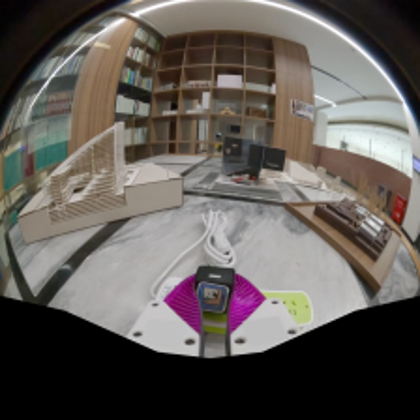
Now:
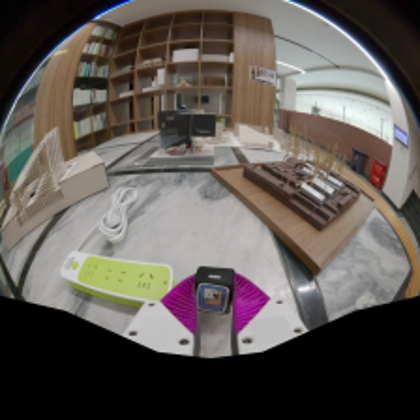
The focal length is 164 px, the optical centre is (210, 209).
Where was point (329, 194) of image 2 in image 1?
[377, 231]
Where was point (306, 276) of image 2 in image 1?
[372, 294]
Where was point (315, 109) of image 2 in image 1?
[343, 144]
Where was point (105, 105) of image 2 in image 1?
[148, 120]
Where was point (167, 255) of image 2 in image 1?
[284, 284]
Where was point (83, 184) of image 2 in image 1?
[154, 196]
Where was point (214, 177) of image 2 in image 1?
[290, 212]
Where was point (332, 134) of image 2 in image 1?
[360, 171]
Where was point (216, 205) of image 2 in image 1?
[304, 239]
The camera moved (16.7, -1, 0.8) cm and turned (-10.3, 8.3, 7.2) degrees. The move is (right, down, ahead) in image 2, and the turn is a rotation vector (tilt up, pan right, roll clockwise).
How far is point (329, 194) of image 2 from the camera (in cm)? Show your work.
Same point in image 1: (377, 231)
Lens distortion: too large to triangulate
Depth ≈ 35.3 cm
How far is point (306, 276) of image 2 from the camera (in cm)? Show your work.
Same point in image 1: (372, 294)
Lens distortion: too large to triangulate
Depth ≈ 21.5 cm
